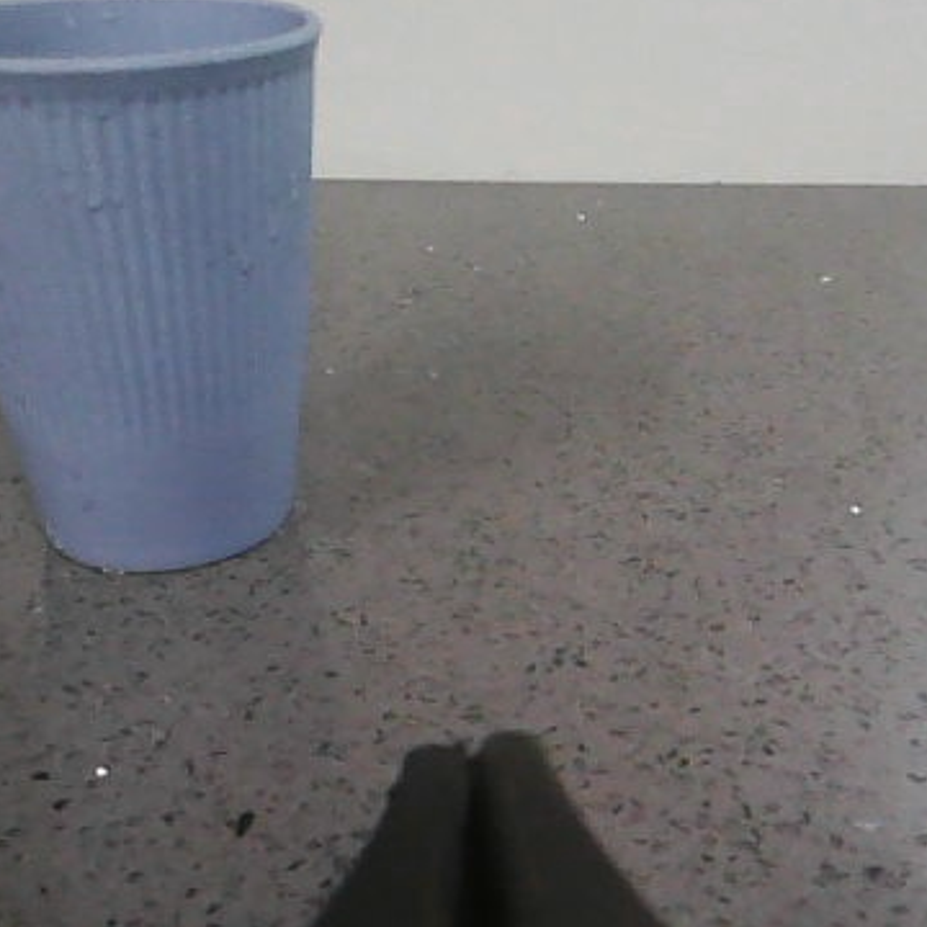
(1) The light blue ribbed cup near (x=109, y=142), left of the hand or right of it?
Solution: Left
(2) Tell me how much farther the gripper must advance to line up with the light blue ribbed cup.
Solution: 12.6cm
(3) Please tell me how far I should go up or down in the end effector's frame to center on the light blue ribbed cup.
Solution: 5.0cm up
